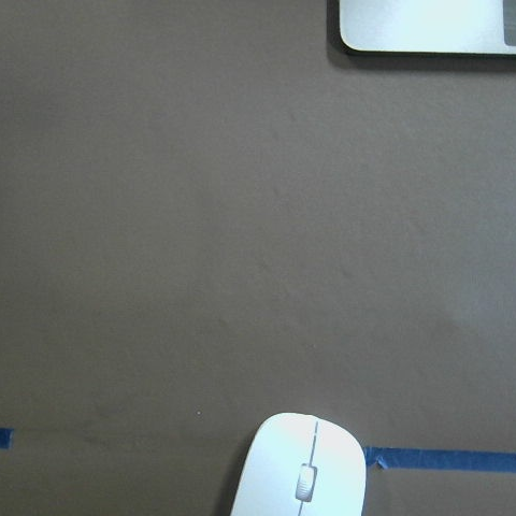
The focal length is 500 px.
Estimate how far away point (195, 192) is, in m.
0.254
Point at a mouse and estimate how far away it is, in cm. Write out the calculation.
Pixel: (304, 464)
Edges: (244, 464), (364, 464)
Size in the image = 364 - 244 = 120 px
Actual size ≈ 5.5 cm
Distance from the camera = focal length · actual size / size in the image = 500 · 5.5 / 120 = 22.9 cm
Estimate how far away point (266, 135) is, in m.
0.256
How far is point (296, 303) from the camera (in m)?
0.250
